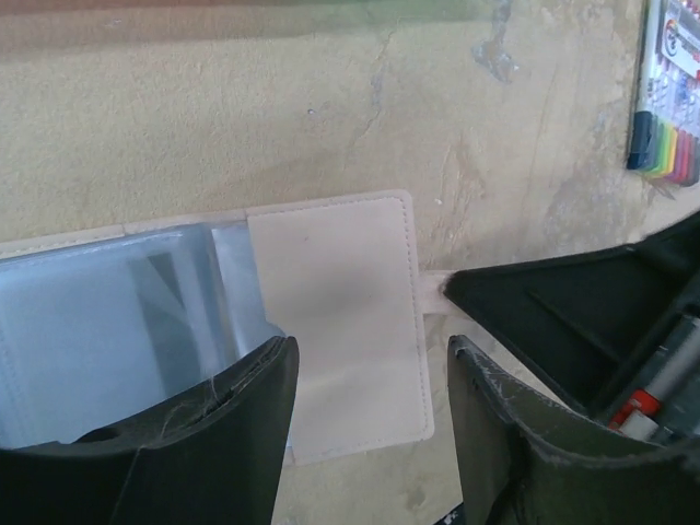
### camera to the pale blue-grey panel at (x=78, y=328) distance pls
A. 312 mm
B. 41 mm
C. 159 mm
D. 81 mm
C.

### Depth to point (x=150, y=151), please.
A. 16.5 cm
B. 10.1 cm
A.

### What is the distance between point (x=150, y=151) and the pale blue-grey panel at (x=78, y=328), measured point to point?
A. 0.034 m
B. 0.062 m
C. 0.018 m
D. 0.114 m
B.

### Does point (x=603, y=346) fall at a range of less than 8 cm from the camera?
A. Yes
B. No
B.

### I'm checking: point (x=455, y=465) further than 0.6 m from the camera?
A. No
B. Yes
A.

